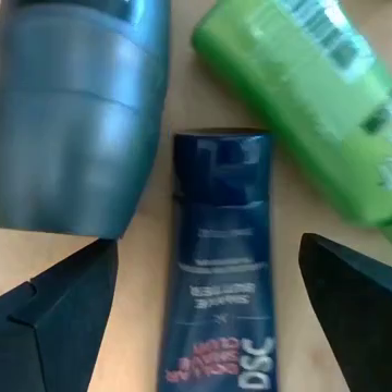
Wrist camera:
Check whether the distance from the camera to the dark blue tube seen at [217, 271] exceeds 20 centimetres.
Nope.
How far is the point at [70, 376] from me, looking through this camera? Roughly is fine. Spell it out.
Seven centimetres.
As seen in the photo, which lies farther from the camera: the point at [278, 283] or the green bottle seen at [328, 120]?
The point at [278, 283].
Which of the point at [252, 21] and the point at [122, 362] is at the greater distance from the camera?
The point at [122, 362].
The point at [195, 75] closer than the grey tube seen at [77, 120]?
Nope.
Find the depth of the point at [282, 23]. Roughly is fine. Spell it out.
Nine centimetres.
